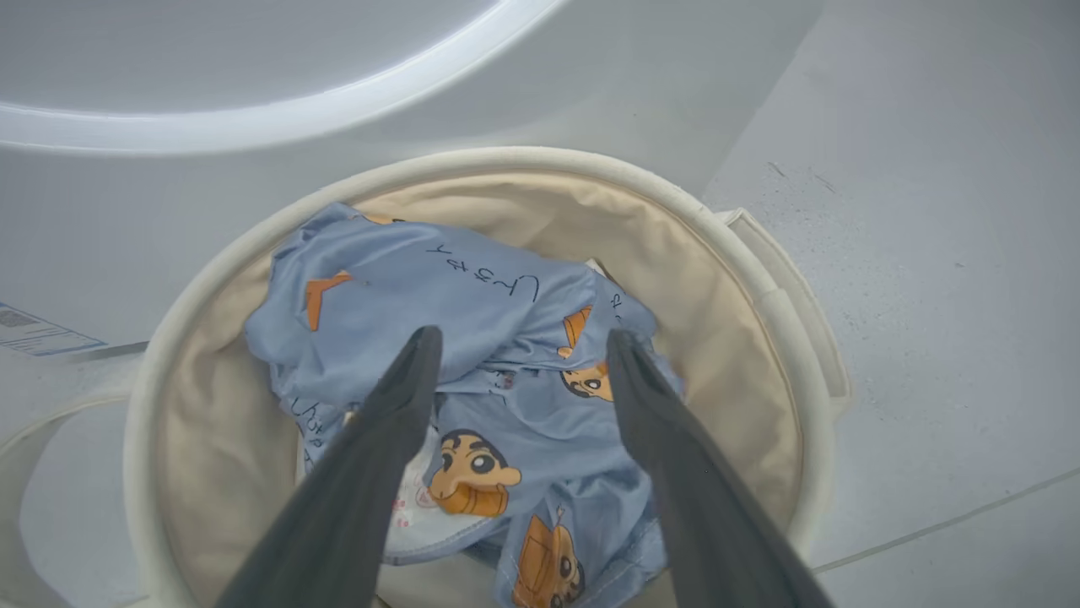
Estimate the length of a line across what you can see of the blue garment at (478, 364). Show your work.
Physical size ≈ 15.5 cm
Opposite edges: (420, 560), (514, 248)
Size in pixels = √((514 − 420)² + (560 − 248)²) = 326 px
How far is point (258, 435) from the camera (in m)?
0.23
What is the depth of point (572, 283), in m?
0.22
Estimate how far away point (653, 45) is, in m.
0.20
